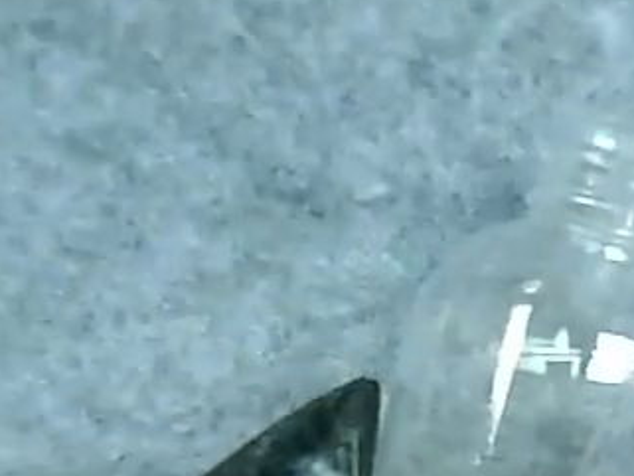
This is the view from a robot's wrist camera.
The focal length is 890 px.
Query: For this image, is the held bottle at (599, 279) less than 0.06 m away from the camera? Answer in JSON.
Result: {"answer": false}
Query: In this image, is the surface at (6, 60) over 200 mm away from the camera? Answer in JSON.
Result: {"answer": false}
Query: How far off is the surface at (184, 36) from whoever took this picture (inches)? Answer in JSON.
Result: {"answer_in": 5.0}
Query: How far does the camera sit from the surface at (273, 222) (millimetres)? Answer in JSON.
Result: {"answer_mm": 134}
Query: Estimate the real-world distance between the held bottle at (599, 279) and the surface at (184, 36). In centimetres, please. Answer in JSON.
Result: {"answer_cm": 6.8}
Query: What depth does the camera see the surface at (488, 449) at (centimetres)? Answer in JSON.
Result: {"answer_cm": 13.4}
